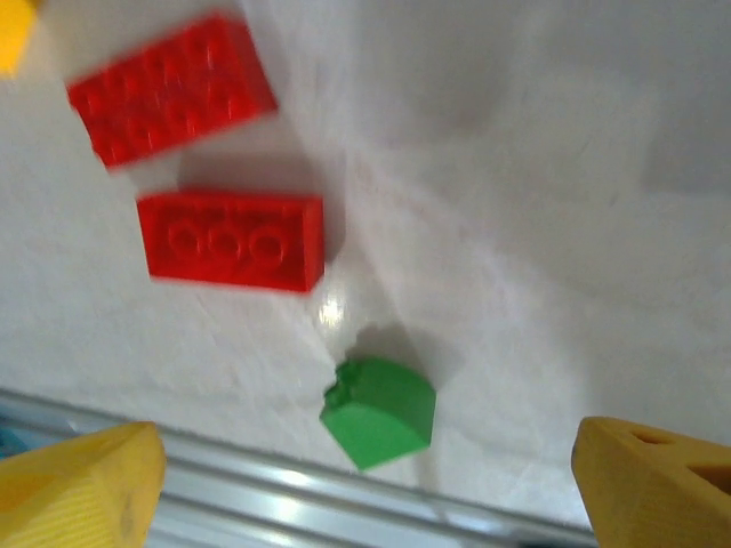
Should I tell a person facing the camera to turn to their left from the small green plastic brick at (377, 413) to find the small red plastic brick at (259, 240)?
No
A list of the two items meant to run from left to right was accidentally written right to left. Which item heads that mistaken list, the small red plastic brick at (259, 240) or the small green plastic brick at (377, 413)?
The small green plastic brick
